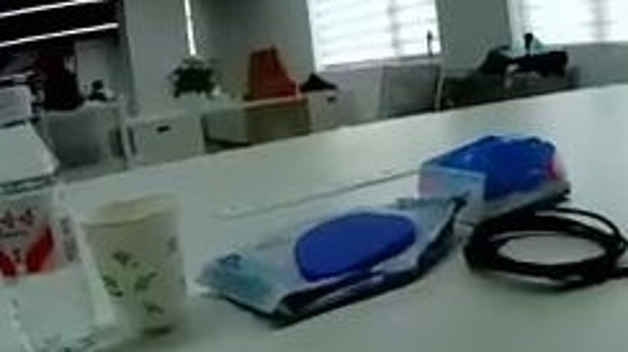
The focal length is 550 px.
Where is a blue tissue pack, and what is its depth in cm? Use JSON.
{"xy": [317, 265], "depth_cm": 40.8}
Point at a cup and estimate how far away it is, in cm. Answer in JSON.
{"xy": [135, 253], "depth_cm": 33.3}
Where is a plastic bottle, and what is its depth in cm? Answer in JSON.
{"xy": [27, 222], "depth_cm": 28.4}
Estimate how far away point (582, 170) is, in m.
0.658
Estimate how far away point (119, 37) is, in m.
5.433
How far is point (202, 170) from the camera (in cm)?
102.3
